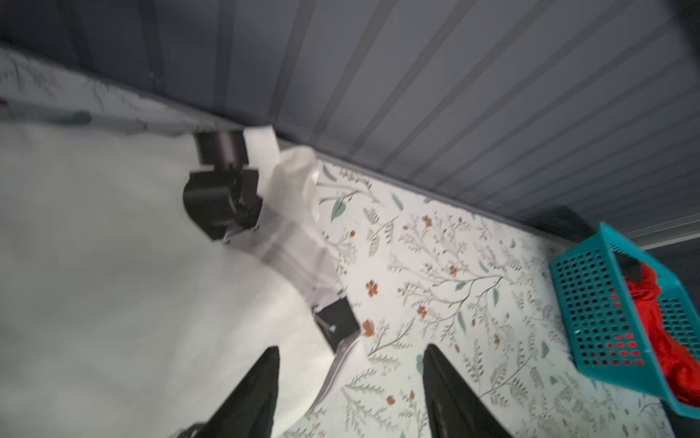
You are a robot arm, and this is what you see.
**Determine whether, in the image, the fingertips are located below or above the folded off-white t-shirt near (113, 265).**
Below.

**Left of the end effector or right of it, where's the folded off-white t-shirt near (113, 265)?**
Left.

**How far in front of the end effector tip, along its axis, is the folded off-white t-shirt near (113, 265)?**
~5.6 cm.

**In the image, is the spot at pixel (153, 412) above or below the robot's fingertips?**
Below.

